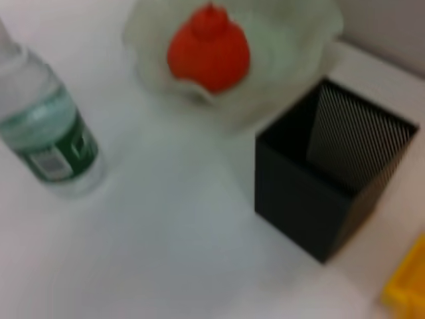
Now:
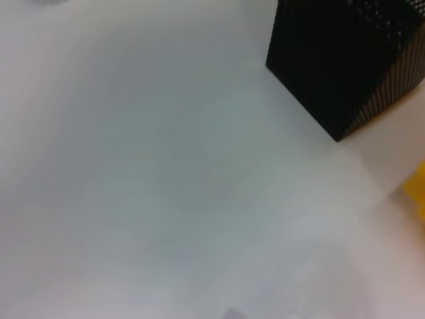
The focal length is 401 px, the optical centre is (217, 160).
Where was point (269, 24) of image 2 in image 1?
[250, 176]
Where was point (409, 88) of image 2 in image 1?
[366, 213]
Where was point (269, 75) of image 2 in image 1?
[259, 217]
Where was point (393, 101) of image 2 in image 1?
[357, 224]
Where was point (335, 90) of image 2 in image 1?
[309, 230]
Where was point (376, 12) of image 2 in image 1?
[321, 190]
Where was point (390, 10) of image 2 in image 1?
[329, 189]
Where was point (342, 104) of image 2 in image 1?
[318, 240]
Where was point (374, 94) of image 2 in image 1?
[337, 234]
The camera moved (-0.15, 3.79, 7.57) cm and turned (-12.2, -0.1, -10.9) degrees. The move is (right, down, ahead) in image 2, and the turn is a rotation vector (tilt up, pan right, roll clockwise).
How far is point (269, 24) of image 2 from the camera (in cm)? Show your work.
In image 1: (250, 176)
Lens distortion: small
Corrected for the turn = (250, 176) rotated by (12.2, 0.1, 10.9) degrees = (256, 97)
Parallax in y = 97 - 24 = 73 px
Pixels from centre = 97 - 160 = -63 px
Depth = (focal length * move down - pixels from centre * move ahead) / parallax = (401 * 3.79 - (-63) * 7.57) / 73 = (1519.79 - (-476.91)) / 73 = 1996.7 / 73 = 27.4 cm
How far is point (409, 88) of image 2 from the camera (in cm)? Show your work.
In image 1: (366, 213)
Lens distortion: small
Corrected for the turn = (366, 213) rotated by (12.2, 0.1, 10.9) degrees = (360, 155)
Parallax in y = 155 - 88 = 67 px
Pixels from centre = 155 - 160 = -5 px
Depth = (focal length * move down - pixels from centre * move ahead) / parallax = (401 * 3.79 - (-5) * 7.57) / 67 = (1519.79 - (-37.85)) / 67 = 1557.64 / 67 = 23.2 cm
